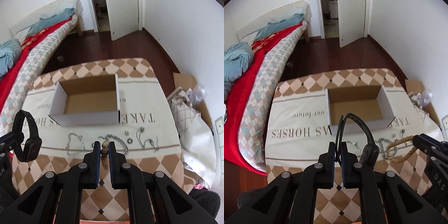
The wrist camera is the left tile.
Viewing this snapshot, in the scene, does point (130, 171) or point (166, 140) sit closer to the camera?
point (130, 171)

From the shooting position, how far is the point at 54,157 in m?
0.25

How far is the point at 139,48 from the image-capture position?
1.26 meters

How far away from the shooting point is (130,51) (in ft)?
4.01

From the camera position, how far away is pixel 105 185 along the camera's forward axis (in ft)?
0.71

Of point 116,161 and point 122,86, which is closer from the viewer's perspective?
point 116,161

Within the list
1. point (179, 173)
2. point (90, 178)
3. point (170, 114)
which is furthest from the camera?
point (170, 114)

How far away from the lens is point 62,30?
834mm

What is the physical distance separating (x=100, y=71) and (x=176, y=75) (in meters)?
0.58

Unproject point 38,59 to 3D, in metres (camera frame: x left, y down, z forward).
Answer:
(0.492, -0.370, 0.550)

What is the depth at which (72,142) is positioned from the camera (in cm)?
27.3

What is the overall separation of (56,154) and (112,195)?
188 millimetres

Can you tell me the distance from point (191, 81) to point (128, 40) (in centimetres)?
118.9

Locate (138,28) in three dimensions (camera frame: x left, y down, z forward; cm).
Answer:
(-55.0, -163.7, 158.7)

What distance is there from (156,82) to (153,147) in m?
0.23

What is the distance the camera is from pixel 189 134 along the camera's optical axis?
489 mm

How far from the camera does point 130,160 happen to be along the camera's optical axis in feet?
0.80

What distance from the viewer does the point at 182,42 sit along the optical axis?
0.71 meters

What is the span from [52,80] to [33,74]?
0.25 metres

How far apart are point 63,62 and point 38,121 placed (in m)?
1.22

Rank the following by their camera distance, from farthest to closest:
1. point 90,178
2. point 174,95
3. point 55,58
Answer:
1. point 55,58
2. point 174,95
3. point 90,178

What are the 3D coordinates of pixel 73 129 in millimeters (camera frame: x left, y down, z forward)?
(111, 49, 292)
